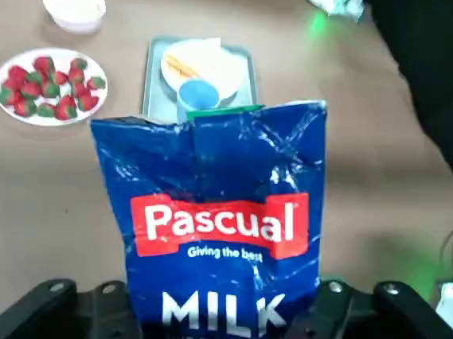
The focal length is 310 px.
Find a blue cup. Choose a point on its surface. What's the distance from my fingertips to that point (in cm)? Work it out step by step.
Where the fingertips would meet: at (238, 253), depth: about 15.6 cm
Blue cup: at (197, 95), depth: about 60.2 cm
Ahead = object depth - fingertip depth = 60.2 - 15.6 = 44.6 cm
Right of the fingertips: about -10.2 cm
Down from the fingertips: about -16.4 cm
Total distance = sqrt(ahead^2 + right^2 + down^2) = sqrt(44.6^2 + (-10.2)^2 + (-16.4)^2) = 48.6 cm
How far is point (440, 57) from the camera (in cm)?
87.8
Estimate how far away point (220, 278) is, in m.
0.087
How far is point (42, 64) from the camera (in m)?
0.586
